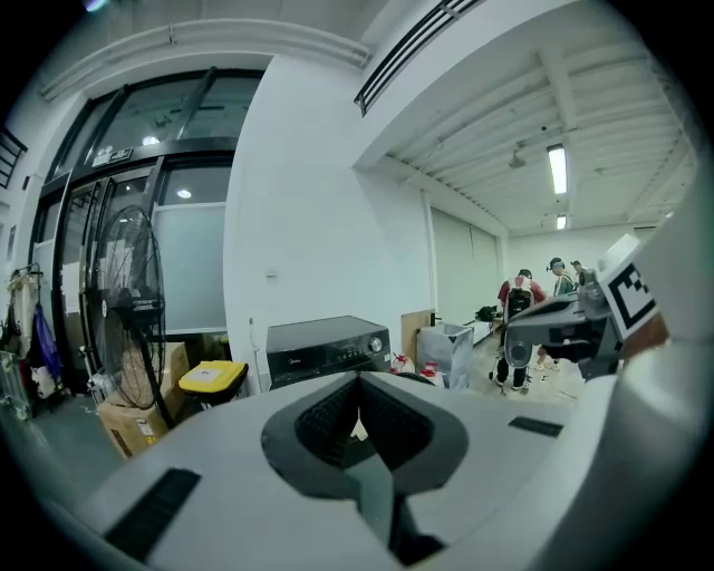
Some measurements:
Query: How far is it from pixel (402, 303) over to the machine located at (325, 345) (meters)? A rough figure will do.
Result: The real-world distance between pixel (402, 303) and the machine located at (325, 345) is approximately 1.4m.
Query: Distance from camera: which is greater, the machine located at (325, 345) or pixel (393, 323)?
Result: Between the machine located at (325, 345) and pixel (393, 323), the one lying at greater depth is pixel (393, 323).
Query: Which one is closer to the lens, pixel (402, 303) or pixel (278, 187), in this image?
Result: Of pixel (402, 303) and pixel (278, 187), nearest the camera position is pixel (278, 187).
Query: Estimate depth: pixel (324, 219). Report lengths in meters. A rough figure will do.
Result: The depth of pixel (324, 219) is 1.5m.
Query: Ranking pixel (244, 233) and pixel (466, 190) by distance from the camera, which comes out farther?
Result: When pixel (244, 233) and pixel (466, 190) are compared by camera distance, the farther is pixel (466, 190).
